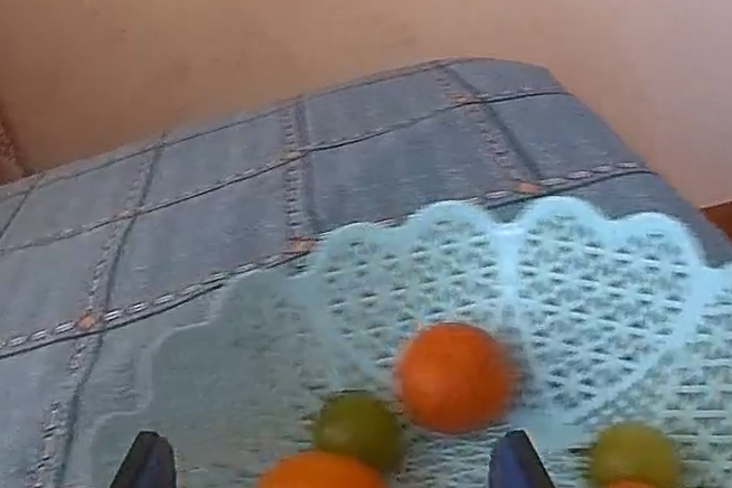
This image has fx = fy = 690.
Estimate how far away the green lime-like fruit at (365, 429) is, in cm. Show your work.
Real size ≈ 2.9 cm
Edge pixels: (319, 412), (401, 442)
Size in pixels = √((401 − 319)² + (442 − 412)²) = 87 px
Depth = focal length × real size / size in pixels = 690 × 2.9 / 87 = 23.0 cm
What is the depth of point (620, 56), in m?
1.191
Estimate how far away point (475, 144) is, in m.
0.405
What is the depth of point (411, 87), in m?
0.526
